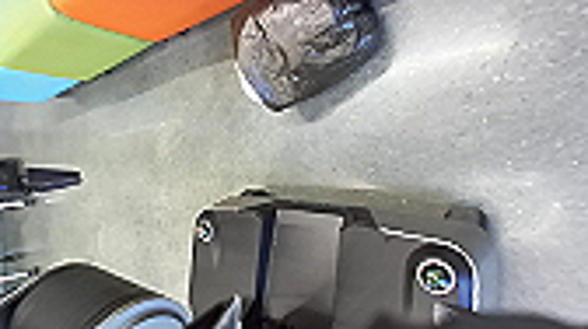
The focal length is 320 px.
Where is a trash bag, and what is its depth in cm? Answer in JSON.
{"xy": [306, 40], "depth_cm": 73.0}
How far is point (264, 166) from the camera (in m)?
1.036
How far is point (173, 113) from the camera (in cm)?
131.4
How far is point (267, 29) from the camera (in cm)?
75.8
